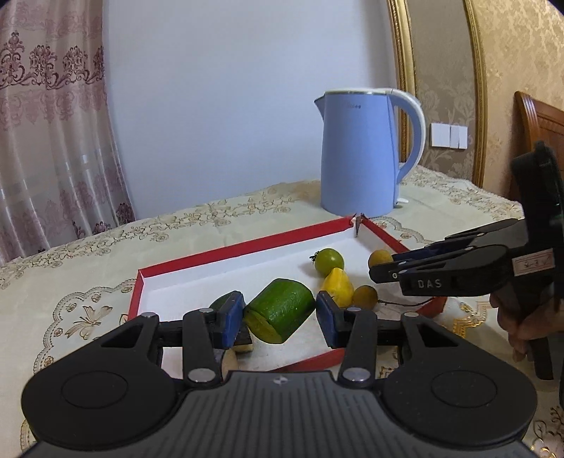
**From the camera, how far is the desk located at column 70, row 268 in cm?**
37.6 centimeters

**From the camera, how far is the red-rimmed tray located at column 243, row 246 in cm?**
34.4 centimeters

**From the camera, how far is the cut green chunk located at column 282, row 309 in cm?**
13.6 centimeters

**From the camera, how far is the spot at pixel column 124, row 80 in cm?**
90.3 centimeters

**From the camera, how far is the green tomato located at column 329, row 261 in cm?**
30.1 centimeters

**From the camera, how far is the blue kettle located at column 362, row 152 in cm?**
42.5 centimeters

